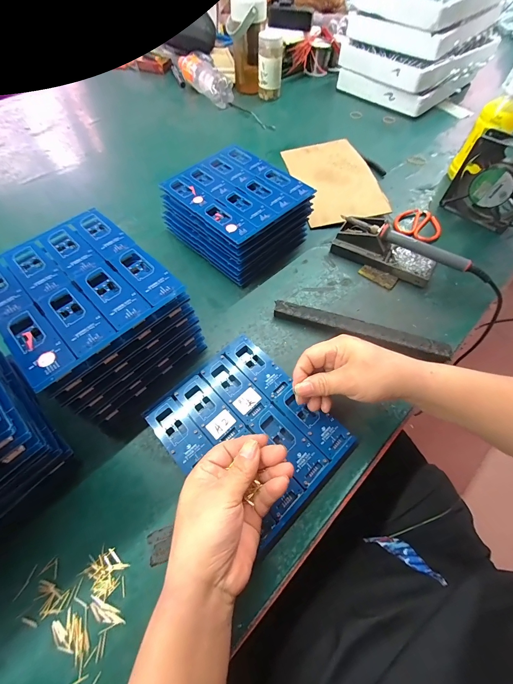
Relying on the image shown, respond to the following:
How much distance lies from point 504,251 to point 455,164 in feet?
0.686

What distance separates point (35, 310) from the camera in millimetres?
286

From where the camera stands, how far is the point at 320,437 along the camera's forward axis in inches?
12.77

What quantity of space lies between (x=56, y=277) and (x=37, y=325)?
6.1 cm

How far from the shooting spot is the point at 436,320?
1.388 ft

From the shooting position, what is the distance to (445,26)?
62.0 cm

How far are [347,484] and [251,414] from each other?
0.129 metres

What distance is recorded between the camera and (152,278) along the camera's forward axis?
1.006 feet

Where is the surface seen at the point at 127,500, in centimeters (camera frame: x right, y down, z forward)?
(-14.0, 17.3, 31.0)

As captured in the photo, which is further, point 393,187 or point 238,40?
point 238,40

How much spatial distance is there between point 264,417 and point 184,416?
0.094 metres

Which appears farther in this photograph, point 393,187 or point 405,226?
point 393,187

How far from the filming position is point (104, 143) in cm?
66.2

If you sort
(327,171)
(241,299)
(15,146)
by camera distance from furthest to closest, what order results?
(15,146), (327,171), (241,299)

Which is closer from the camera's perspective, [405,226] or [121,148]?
[405,226]

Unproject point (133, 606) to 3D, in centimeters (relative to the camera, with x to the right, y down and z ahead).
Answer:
(-11.3, 24.4, 26.3)

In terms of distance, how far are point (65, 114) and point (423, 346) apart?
96.4 centimetres

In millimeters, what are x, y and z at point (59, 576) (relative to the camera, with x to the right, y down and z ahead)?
(-189, 226, 274)

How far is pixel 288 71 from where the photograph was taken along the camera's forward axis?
0.809 meters

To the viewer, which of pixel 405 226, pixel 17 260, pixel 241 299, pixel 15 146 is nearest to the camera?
pixel 17 260

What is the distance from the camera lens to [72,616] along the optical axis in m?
0.260

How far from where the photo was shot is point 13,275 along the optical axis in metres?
0.307

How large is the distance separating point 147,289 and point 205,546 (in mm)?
236
